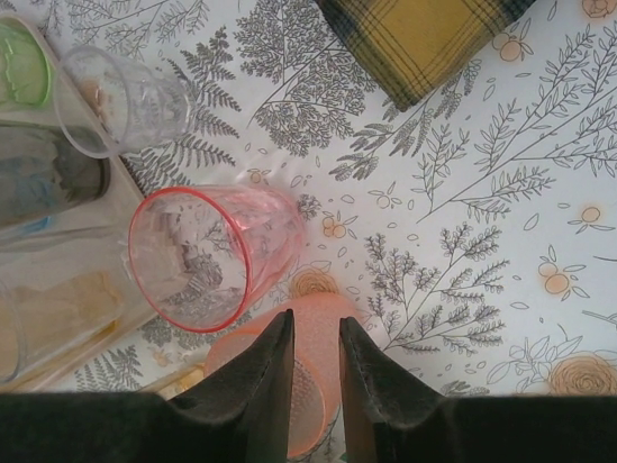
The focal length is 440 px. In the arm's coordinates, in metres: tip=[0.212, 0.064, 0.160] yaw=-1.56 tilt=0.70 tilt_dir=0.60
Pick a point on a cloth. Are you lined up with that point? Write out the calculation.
Cloth: pixel (413, 44)
Spot straight below the gripper: (420, 235)
Offset right in the image ≈ -0.006 m
Offset up in the image ≈ 0.105 m
Image right, in the arm's axes = (cos(yaw), sin(yaw)) = (cos(-1.56), sin(-1.56)) = (0.011, -1.000)
Image up, in the arm's axes = (-sin(yaw), cos(yaw)) = (1.000, 0.011)
Move = offset right · image right + offset up · image up = -0.006 · (0.011, -1.000) + 0.105 · (1.000, 0.011) = (0.105, 0.007) m
Target = tip + move = (0.212, 0.064) + (0.105, 0.007) = (0.317, 0.071) m
Distance to move = √(0.105² + 0.007²) = 0.105 m
Lined up (within 0.02 m)? 0.105 ≥ 0.02, so no
